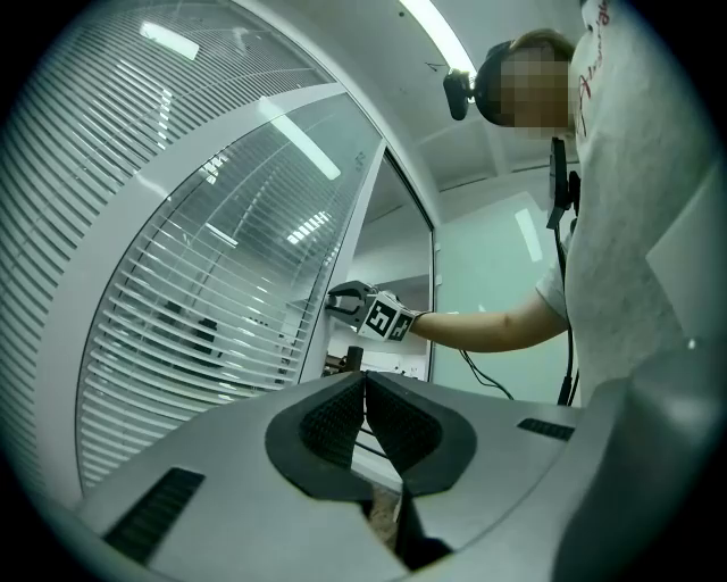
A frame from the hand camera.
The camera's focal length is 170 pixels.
Q: Report the depth value at the spot at pixel column 364, row 238.
A: 3281mm
Q: Ranking the blinds located at column 216, row 331 and the spot at pixel column 320, row 327 by distance from the camera, which comes out farther?
A: the spot at pixel column 320, row 327
Q: Quick one: the spot at pixel column 312, row 202 nearer the lens than the spot at pixel column 484, row 362?
A: yes
Q: The spot at pixel column 429, row 182 or the spot at pixel column 460, row 301: which one is nearer the camera?
A: the spot at pixel column 460, row 301
Q: Estimate the camera's range to the spot at pixel column 484, row 217.
A: 1214mm
